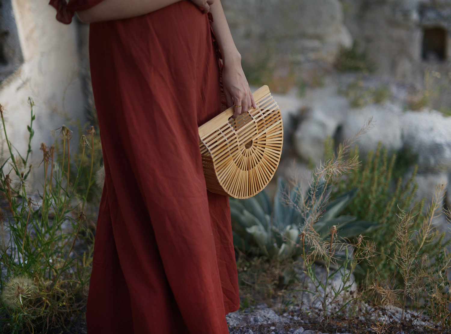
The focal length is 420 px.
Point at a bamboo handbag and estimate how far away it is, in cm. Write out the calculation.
Location: (242, 147)
Opposite edges: (219, 193), (270, 92)
Span in the image = sqrt((270 - 219)^2 + (193 - 92)^2) = 113 px
Actual span: about 28.2 cm
Depth = focal length * actual span / span in the image = 420 * 28.2 / 113 = 104.8 cm
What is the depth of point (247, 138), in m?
1.05
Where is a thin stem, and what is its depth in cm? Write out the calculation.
Location: (91, 165)
Opposite edges: (84, 207), (93, 126)
Span in the image = sqrt((93 - 84)^2 + (207 - 126)^2) = 81 px
Actual span: about 22.5 cm
Depth = focal length * actual span / span in the image = 420 * 22.5 / 81 = 116.7 cm
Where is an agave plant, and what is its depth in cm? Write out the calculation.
Location: (291, 219)
Opposite edges: (234, 226), (377, 225)
Span in the image = sqrt((377 - 234)^2 + (226 - 225)^2) = 143 px
Actual span: about 56.7 cm
Depth = focal length * actual span / span in the image = 420 * 56.7 / 143 = 166.5 cm
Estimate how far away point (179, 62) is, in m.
0.94
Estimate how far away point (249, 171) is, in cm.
106.9
